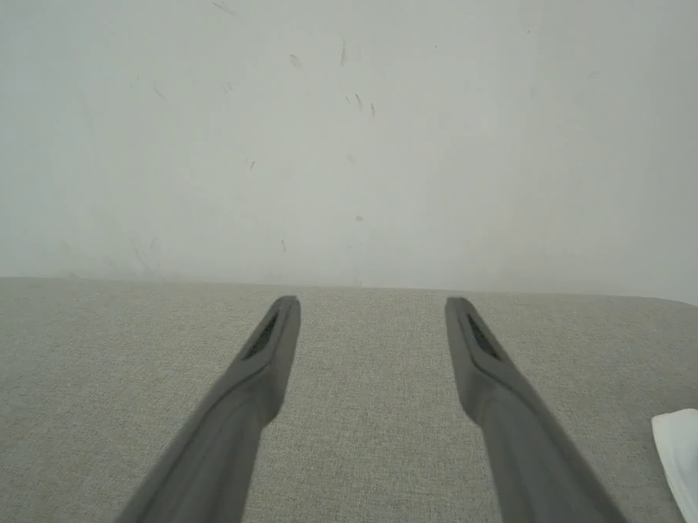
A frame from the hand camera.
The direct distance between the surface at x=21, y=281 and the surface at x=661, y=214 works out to 89 cm.
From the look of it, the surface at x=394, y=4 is 44 cm from the camera.
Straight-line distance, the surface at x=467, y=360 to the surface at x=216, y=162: 57 cm.
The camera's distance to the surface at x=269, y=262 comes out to 65 cm.
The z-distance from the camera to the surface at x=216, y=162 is 58 cm.
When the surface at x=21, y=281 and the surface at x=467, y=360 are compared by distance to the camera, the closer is the surface at x=467, y=360.
